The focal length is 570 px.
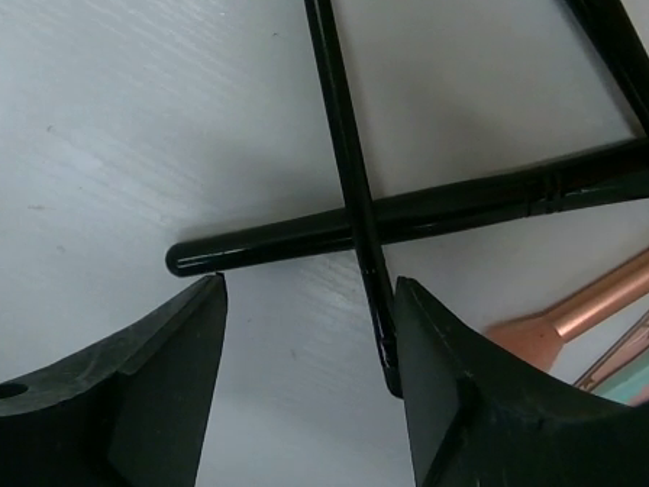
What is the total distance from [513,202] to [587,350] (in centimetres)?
6.9

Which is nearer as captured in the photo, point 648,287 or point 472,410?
point 472,410

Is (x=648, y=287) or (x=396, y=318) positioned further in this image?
(x=648, y=287)

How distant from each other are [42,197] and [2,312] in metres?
0.04

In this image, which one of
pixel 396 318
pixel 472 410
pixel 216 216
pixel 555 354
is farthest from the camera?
pixel 555 354

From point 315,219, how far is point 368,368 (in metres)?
0.06

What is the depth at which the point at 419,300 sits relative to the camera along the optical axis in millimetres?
121

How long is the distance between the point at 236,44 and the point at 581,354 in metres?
0.16

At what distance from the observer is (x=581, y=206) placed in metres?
0.17

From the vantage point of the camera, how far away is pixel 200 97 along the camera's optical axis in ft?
0.52

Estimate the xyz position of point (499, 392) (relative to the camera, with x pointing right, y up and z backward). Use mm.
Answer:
(23, -20, -76)

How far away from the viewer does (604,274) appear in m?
0.19

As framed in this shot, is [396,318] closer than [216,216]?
Yes

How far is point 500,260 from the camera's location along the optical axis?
0.606 feet

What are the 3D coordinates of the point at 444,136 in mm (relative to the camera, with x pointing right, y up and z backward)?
(35, 31, -166)

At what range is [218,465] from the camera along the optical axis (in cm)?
21.9

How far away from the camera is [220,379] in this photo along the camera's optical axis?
201 millimetres

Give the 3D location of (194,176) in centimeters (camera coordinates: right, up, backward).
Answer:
(-3.8, 2.0, -16.9)

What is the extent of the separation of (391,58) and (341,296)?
3.03 inches

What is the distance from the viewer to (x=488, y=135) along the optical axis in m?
0.17

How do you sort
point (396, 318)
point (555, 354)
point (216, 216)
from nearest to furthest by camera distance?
point (396, 318) → point (216, 216) → point (555, 354)

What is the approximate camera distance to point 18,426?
0.05 meters

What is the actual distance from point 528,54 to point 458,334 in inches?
3.71
